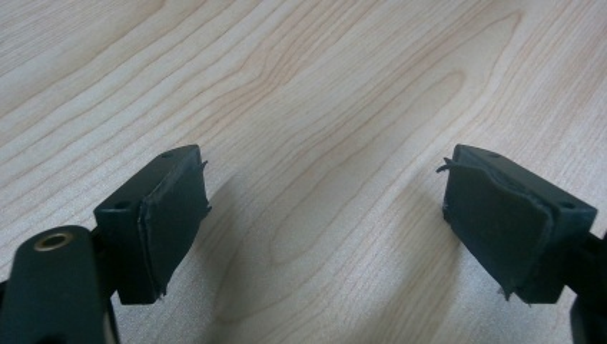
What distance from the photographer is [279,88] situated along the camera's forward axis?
0.125 m

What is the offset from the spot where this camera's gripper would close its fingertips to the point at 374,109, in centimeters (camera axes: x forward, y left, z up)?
(1.1, -1.8, 2.7)

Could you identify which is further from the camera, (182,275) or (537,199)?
(182,275)

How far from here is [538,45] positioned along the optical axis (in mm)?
136

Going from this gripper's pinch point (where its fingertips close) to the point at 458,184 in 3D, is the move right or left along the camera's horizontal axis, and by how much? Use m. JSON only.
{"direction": "right", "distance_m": 0.033}

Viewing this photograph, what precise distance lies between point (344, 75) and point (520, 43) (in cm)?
8.1

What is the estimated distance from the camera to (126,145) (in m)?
0.115

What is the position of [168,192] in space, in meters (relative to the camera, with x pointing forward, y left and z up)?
(0.071, 0.031, -0.005)

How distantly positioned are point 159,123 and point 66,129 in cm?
3.5

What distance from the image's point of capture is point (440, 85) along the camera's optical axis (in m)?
0.127

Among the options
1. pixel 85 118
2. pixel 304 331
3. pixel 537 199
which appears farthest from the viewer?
pixel 85 118

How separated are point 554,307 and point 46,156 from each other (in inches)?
6.77

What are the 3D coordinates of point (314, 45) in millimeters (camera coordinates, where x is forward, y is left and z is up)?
(134, -5, 55)

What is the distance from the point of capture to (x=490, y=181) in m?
0.073

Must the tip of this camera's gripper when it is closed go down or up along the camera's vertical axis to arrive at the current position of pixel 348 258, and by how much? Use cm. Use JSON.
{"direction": "down", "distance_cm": 2.6}

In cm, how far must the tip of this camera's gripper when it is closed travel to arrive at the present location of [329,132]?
1.8

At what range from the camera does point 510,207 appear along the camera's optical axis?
0.224 feet

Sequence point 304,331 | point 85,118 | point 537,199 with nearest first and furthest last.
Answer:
point 537,199
point 304,331
point 85,118

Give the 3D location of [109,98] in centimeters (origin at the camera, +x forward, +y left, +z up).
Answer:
(12.2, 7.7, 2.9)

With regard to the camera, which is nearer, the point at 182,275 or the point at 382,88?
the point at 182,275

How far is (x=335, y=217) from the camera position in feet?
0.347

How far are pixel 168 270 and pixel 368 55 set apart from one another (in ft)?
0.367

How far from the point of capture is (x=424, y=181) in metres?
0.111

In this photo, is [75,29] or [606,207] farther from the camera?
[75,29]

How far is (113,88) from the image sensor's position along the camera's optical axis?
12.4 centimetres

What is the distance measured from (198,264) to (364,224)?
0.056m

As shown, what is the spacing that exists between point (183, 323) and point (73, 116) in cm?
8.9
